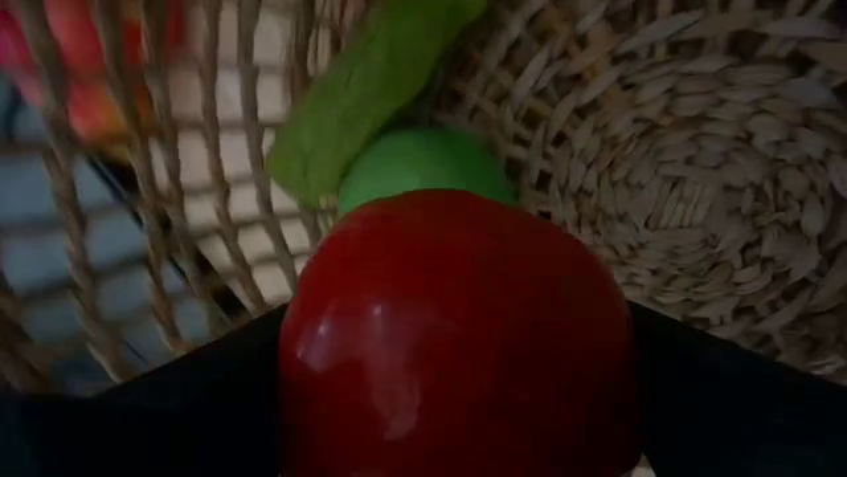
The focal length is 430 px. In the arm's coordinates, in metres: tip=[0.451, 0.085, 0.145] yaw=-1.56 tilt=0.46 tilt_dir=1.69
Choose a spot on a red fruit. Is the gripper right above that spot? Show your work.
Red fruit: pixel (457, 359)
Going straight down, the gripper lands at: (466, 317)
Error right in the image ≈ 0.012 m (as if seen from straight overhead; perspective puts the point's pixel left of the landing spot)
Error up in the image ≈ 0.017 m (as if seen from straight overhead; perspective puts the point's pixel below the landing spot)
Image right, in the arm's axes = (cos(yaw), sin(yaw)) = (cos(-1.56), sin(-1.56)) = (0.011, -1.000)
Image up, in the arm's axes = (-sin(yaw), cos(yaw)) = (1.000, 0.011)
Move = error right * image right + error up * image up = 0.012 * (0.011, -1.000) + 0.017 * (1.000, 0.011) = (0.017, -0.012) m
Target = tip + move = (0.451, 0.085) + (0.017, -0.012) = (0.468, 0.073) m
Distance to move = sqrt(0.017^2 + (-0.012)^2) = 0.021 m
Lined up (within 0.02 m)? 0.021 >= 0.02, so no
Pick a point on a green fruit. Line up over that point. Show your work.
Green fruit: pixel (416, 159)
Going straight down, the gripper lands at: (466, 317)
Error right in the image ≈ -0.050 m
Error up in the image ≈ 0.024 m
Image right, in the arm's axes = (cos(yaw), sin(yaw)) = (cos(-1.56), sin(-1.56)) = (0.011, -1.000)
Image up, in the arm's axes = (-sin(yaw), cos(yaw)) = (1.000, 0.011)
Move = error right * image right + error up * image up = -0.050 * (0.011, -1.000) + 0.024 * (1.000, 0.011) = (0.023, 0.050) m
Target = tip + move = (0.451, 0.085) + (0.023, 0.050) = (0.474, 0.135) m
Distance to move = sqrt(0.023^2 + 0.050^2) = 0.055 m
Lined up already (within 0.02 m)? 0.055 >= 0.02, so no
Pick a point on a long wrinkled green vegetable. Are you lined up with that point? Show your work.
Long wrinkled green vegetable: pixel (375, 78)
Going straight down, the gripper lands at: (466, 317)
Error right in the image ≈ -0.072 m
Error up in the image ≈ 0.054 m
Image right, in the arm's axes = (cos(yaw), sin(yaw)) = (cos(-1.56), sin(-1.56)) = (0.011, -1.000)
Image up, in the arm's axes = (-sin(yaw), cos(yaw)) = (1.000, 0.011)
Move = error right * image right + error up * image up = -0.072 * (0.011, -1.000) + 0.054 * (1.000, 0.011) = (0.053, 0.073) m
Target = tip + move = (0.451, 0.085) + (0.053, 0.073) = (0.504, 0.158) m
Distance to move = sqrt(0.053^2 + 0.073^2) = 0.090 m
Lined up (within 0.02 m)? 0.090 >= 0.02, so no
